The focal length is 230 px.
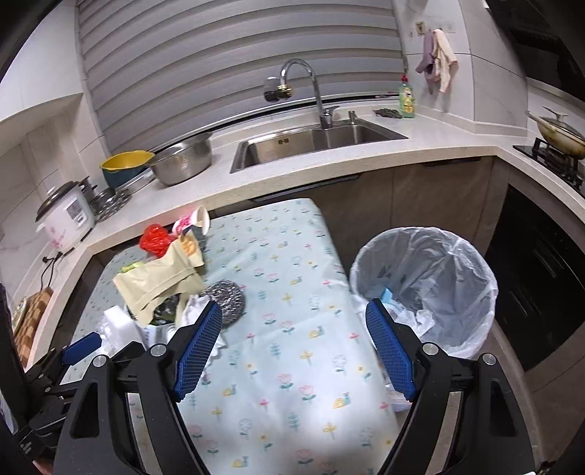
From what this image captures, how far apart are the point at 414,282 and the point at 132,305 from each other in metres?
0.544

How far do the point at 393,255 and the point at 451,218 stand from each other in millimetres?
534

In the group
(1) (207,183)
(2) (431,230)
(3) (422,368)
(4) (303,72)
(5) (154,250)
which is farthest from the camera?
(4) (303,72)

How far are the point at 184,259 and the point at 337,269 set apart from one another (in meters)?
0.249

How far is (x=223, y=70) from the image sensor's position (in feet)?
2.537

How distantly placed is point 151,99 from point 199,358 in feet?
3.989

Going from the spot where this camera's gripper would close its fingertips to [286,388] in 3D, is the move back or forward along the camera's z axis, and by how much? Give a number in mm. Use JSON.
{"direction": "forward", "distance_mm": 97}

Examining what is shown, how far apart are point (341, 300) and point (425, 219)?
58.8 centimetres

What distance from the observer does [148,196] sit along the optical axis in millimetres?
693

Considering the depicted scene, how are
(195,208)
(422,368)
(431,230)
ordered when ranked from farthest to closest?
(195,208), (431,230), (422,368)

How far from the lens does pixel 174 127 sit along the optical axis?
2.951ft

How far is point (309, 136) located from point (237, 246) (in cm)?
70.7

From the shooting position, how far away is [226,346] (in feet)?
0.935

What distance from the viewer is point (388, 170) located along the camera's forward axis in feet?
1.870

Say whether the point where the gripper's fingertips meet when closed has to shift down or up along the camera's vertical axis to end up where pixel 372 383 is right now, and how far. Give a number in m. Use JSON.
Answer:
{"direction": "down", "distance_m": 0.117}

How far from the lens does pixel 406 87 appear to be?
0.765 m

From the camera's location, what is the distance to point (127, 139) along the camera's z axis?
2.816 ft

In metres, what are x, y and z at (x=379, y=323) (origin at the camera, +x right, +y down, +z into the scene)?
(0.041, 0.037, 0.099)

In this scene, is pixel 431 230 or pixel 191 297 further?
pixel 431 230

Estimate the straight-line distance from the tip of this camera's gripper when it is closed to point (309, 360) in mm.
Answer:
158

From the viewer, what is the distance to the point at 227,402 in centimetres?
22.0

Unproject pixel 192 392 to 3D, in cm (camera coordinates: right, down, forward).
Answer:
(-13.5, 19.5, 23.3)

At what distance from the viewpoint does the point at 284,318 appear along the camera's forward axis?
0.994ft

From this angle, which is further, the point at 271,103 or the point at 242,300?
the point at 271,103

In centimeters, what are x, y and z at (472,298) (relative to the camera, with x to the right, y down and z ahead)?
(31.6, 9.4, 30.1)

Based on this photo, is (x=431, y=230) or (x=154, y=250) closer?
(x=431, y=230)

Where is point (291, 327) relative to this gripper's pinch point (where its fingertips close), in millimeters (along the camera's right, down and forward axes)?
(-4, 73, 161)
